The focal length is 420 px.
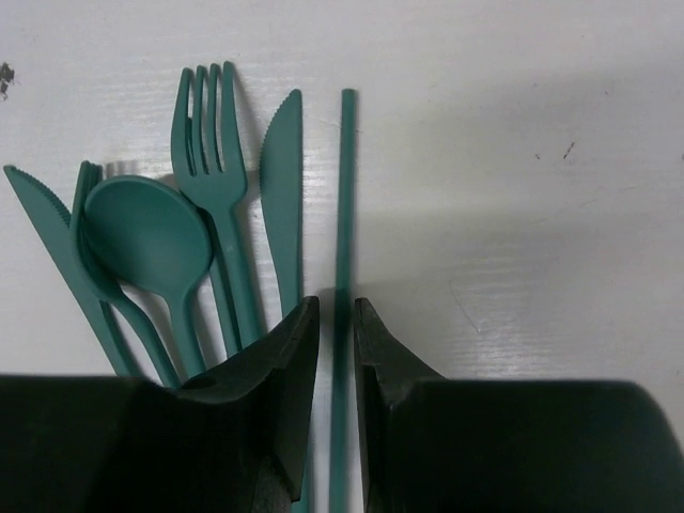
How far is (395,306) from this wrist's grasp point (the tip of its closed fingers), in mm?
22

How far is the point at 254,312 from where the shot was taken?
0.498 feet

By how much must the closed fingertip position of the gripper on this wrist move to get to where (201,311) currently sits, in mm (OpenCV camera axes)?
(-50, 3, 7)

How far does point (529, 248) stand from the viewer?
14.2 centimetres

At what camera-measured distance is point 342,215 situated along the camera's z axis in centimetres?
14.4

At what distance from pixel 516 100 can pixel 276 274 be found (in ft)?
0.325

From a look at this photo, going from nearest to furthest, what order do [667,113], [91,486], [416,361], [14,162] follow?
[91,486], [416,361], [667,113], [14,162]

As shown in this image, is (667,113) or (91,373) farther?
(91,373)

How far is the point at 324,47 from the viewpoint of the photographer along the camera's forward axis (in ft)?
0.444

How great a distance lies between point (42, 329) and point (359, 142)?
0.143 meters

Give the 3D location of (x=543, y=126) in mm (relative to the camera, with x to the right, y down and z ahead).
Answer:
(62, -41, 135)

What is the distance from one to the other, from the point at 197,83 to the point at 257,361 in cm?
9.9

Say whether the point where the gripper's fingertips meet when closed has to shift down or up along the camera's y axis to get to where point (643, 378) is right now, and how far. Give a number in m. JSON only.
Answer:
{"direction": "down", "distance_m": 0.026}

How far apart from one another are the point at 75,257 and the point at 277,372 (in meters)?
0.100

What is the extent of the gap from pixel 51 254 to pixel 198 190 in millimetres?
70

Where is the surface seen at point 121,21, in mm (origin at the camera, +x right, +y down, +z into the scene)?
(-77, -78, 139)

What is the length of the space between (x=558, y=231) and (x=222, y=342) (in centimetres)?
12.6

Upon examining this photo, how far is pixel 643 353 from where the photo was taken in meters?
0.146

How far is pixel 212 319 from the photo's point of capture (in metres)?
0.156

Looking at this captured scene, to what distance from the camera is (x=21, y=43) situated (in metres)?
0.143

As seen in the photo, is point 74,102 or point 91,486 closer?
point 91,486

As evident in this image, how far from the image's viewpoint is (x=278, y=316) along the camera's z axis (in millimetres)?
153

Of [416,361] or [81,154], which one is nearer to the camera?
[416,361]

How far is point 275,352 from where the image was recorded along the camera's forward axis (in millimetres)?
93

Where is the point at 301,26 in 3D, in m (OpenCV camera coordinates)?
(-0.016, -0.073, 0.135)

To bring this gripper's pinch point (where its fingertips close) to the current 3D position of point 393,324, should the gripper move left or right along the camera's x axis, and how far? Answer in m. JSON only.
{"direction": "right", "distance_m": 0.021}

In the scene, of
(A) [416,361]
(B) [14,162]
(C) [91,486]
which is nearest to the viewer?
(C) [91,486]
